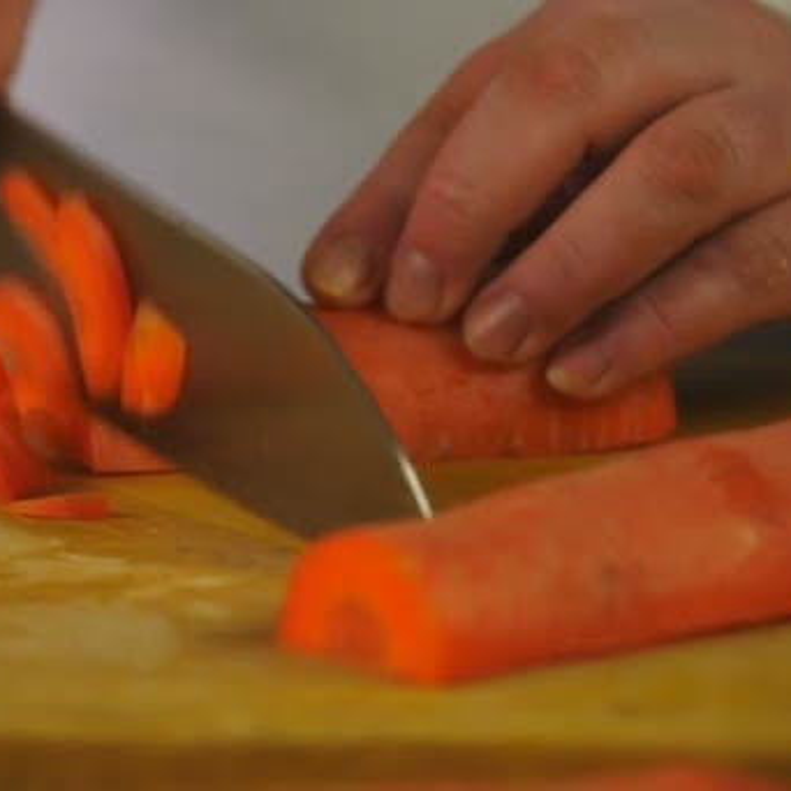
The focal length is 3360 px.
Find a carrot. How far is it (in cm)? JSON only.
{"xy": [454, 401], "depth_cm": 76.6}
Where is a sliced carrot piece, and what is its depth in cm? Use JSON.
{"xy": [93, 292], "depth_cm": 73.7}
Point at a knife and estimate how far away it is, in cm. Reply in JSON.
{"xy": [232, 331], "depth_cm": 71.0}
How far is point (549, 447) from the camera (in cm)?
78.0
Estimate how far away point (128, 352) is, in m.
0.742
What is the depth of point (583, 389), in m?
0.771
